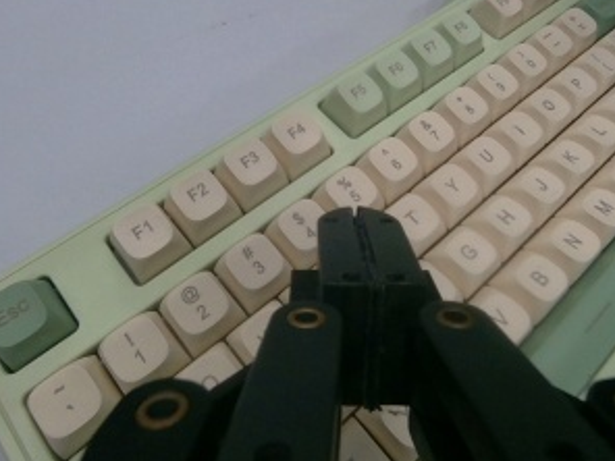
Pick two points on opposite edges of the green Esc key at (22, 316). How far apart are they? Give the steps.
True span: about 1.9 cm
Opposite edges: (5, 290), (45, 350)
Span in the image = sqrt((45 - 5)^2 + (350 - 290)^2) = 72 px
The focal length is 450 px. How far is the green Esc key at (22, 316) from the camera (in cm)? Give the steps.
Distance from the camera = focal length * true span / span in the image = 450 * 1.9 / 72 = 11.9 cm
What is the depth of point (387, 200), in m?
0.146
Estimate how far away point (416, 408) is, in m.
0.074
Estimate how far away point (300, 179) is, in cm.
14.8
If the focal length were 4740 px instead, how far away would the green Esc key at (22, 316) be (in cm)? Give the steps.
Distance from the camera = focal length * true span / span in the image = 4740 * 1.9 / 72 = 125.1 cm
